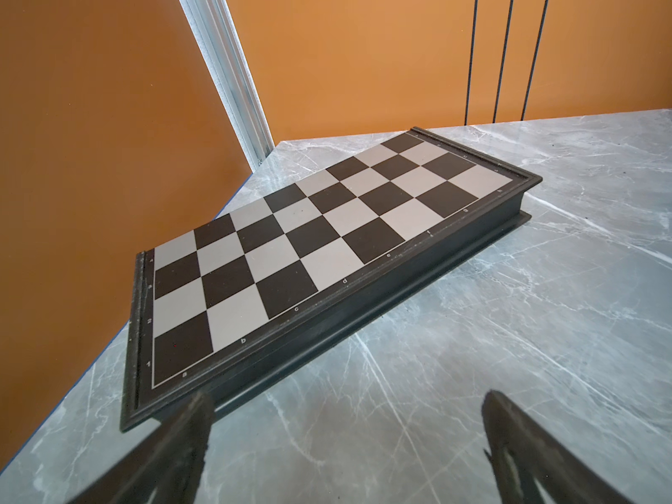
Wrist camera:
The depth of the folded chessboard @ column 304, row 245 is 0.224 metres.
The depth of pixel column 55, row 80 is 0.248 metres.
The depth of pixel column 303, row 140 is 0.480 metres.
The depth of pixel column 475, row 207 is 0.210 metres.
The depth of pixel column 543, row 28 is 0.311 metres.
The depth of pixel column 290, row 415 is 0.174 metres.
